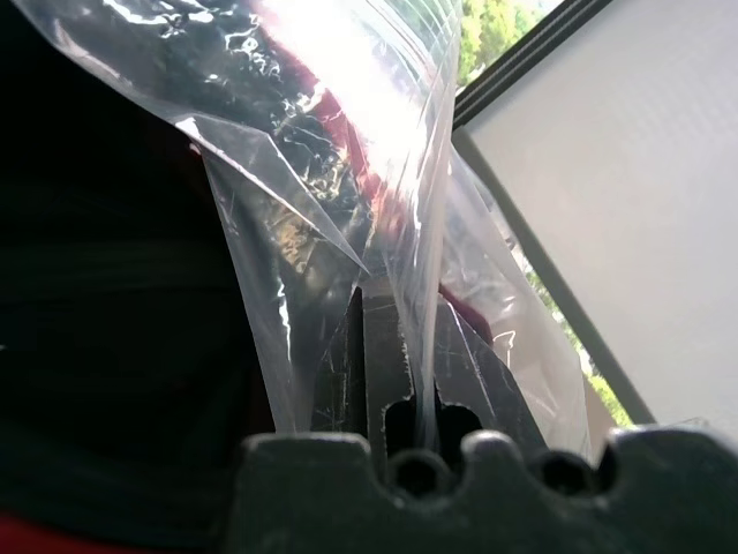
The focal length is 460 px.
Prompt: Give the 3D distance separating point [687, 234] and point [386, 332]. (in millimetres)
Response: That's roughly 593mm.

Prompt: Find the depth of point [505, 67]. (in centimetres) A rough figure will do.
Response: It's about 63cm away.

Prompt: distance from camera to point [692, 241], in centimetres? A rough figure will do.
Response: About 53cm.

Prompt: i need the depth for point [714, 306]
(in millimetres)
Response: Somewhere near 520mm.

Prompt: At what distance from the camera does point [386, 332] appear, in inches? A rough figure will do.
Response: About 3in from the camera.

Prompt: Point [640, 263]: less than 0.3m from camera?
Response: No.

